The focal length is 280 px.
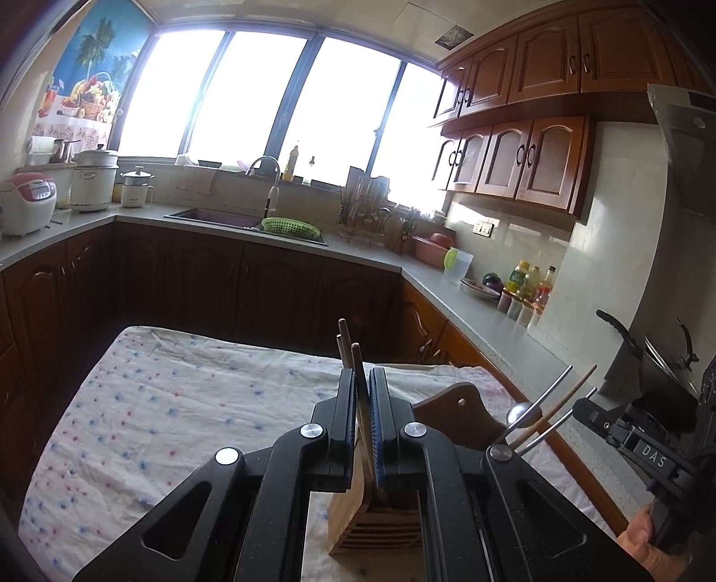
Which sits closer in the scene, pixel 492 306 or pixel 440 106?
pixel 492 306

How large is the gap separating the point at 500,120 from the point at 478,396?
1.41 m

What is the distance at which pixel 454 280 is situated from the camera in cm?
131.0

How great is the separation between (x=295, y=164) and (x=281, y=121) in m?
0.38

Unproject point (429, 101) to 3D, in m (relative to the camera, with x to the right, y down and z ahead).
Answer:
(0.503, -1.517, 1.589)

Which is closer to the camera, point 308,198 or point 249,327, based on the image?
point 249,327

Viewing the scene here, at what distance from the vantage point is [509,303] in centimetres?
102.6

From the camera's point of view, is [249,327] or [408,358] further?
[249,327]

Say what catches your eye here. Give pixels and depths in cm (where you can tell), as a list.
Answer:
- thin brown wooden chopstick (358, 366)
- slatted wooden utensil holder (376, 524): 14.3 cm

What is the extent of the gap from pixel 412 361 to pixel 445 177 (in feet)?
3.84

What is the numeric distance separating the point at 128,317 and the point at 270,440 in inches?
50.65

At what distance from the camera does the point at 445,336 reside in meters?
0.86

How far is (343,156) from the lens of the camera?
65.00 inches

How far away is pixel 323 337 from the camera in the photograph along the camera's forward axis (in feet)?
4.28

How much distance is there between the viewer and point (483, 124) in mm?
1144

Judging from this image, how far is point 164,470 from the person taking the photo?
189 millimetres

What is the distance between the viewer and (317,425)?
7.9 centimetres

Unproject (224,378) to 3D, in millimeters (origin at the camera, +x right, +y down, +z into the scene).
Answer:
(-197, 101, 353)
